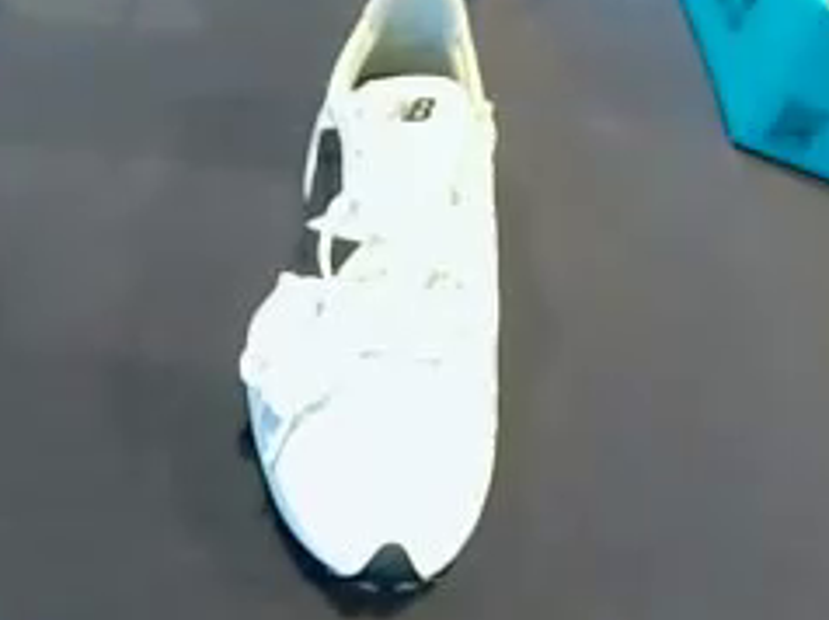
Prompt: Which half of the picture would contain the part of the box at (823,95), left or right, after a flip that keeps the left and right edges where they are?
Response: right

Prompt: Where would the box at (823,95) land, top or bottom, once the image is given a quarter-turn clockwise?
Response: bottom

